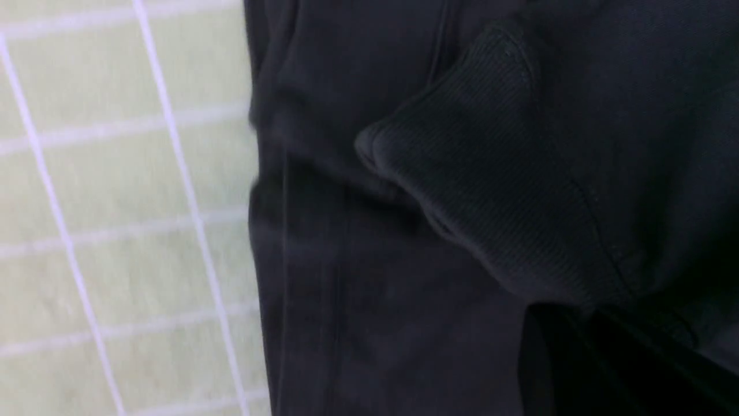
what's the real distance point (488, 84) to point (14, 187)
(in millimetres)

166 mm

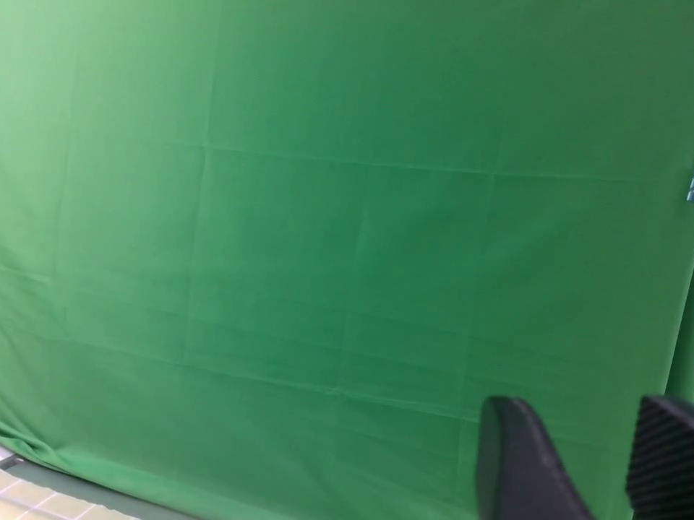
what's the real distance point (298, 466) to point (404, 434)
(in millimetres)

129 mm

